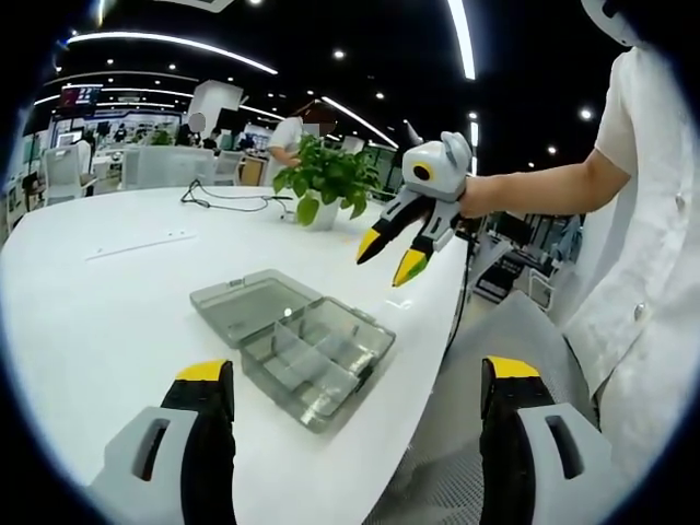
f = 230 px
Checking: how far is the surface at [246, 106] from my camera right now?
approximately 4.222 meters
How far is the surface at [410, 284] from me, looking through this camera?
approximately 0.572 meters
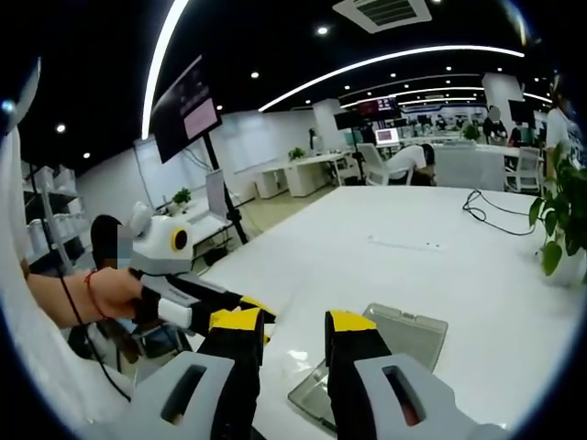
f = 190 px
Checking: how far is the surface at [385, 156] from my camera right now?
approximately 2.729 meters
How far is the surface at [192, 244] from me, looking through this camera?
approximately 0.208 meters
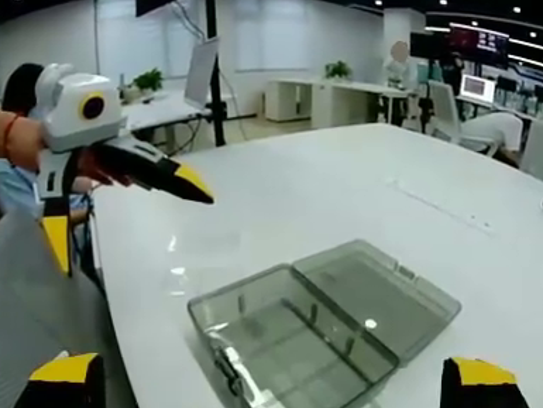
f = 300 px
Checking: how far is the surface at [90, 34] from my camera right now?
approximately 3.669 meters
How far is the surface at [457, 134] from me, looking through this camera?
approximately 1.666 meters
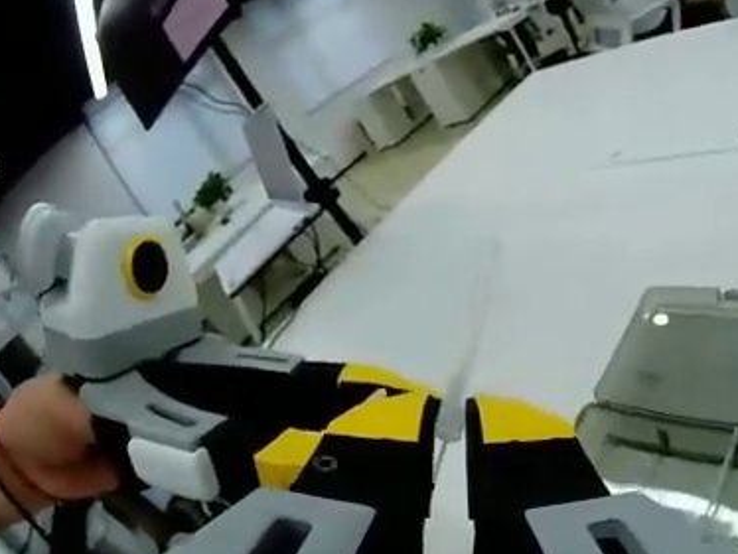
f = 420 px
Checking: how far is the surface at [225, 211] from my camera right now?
approximately 3.061 meters
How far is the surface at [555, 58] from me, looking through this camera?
approximately 3.262 meters
